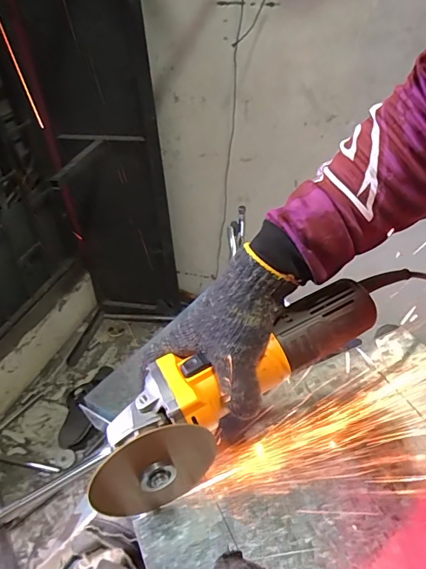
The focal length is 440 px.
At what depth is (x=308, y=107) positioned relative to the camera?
1184mm

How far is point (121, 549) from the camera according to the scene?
0.538 m

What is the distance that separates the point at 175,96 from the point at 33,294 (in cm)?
84.2

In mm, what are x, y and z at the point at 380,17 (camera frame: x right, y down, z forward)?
(384, -612, 1006)

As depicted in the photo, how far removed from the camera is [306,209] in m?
0.350

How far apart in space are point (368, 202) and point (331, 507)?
256mm

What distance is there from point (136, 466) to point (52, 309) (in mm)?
1356

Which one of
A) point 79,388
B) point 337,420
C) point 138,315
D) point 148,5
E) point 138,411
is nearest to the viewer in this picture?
point 138,411

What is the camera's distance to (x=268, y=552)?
34.7 centimetres

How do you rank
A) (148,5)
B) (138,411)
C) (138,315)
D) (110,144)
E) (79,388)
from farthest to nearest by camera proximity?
(138,315) > (79,388) > (110,144) > (148,5) > (138,411)

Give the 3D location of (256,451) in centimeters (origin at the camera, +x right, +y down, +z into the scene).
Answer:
(4.1, 15.8, 41.5)

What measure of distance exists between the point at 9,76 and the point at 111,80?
16.40 inches

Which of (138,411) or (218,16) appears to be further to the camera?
(218,16)

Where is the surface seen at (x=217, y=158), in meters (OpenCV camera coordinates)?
(0.014, -0.397, 1.389)

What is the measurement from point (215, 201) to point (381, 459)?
1215 millimetres

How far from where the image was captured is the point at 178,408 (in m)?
0.353

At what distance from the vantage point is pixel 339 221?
0.351 meters

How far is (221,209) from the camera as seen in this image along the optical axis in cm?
153.8

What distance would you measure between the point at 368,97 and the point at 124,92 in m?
0.716

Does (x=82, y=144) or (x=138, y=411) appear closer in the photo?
(x=138, y=411)

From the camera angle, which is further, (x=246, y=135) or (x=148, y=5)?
(x=246, y=135)

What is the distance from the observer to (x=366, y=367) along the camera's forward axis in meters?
0.480

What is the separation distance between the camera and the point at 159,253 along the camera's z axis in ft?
5.180
